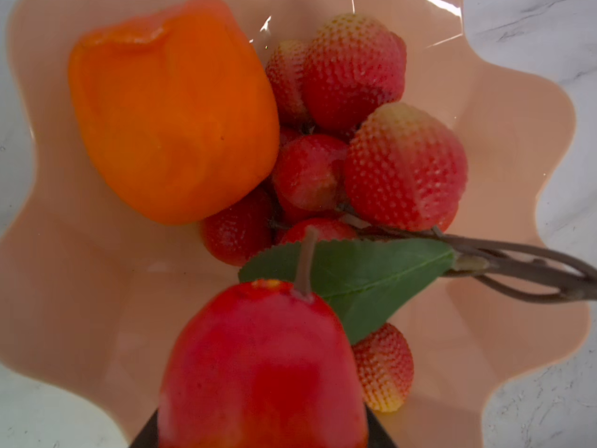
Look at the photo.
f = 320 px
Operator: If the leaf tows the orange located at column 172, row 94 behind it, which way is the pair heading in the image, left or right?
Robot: right
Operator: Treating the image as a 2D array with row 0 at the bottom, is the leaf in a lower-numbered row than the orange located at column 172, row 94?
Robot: yes
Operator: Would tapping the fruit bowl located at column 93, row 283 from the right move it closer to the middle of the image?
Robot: no
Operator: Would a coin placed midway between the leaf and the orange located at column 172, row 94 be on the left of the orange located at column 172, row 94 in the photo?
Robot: no
